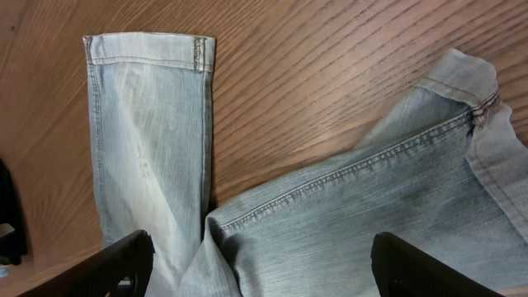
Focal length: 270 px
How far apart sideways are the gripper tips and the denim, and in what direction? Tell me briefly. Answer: 12.9 centimeters to the right, approximately.
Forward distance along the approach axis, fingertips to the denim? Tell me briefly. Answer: 10.6 centimeters along the approach axis.
